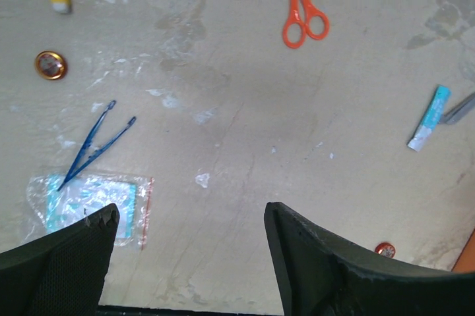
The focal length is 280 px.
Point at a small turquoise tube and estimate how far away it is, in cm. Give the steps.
Pixel: (430, 121)
Opposite edges: (414, 149), (447, 87)
Size in pixels = sqrt((447 - 414)**2 + (149 - 87)**2) = 70 px
Real size ~ 7.7 cm
Depth = focal length * real size / size in pixels = 280 * 7.7 / 70 = 30.8 cm
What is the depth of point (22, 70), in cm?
26.1
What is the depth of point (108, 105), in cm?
27.9
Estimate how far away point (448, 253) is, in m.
0.396
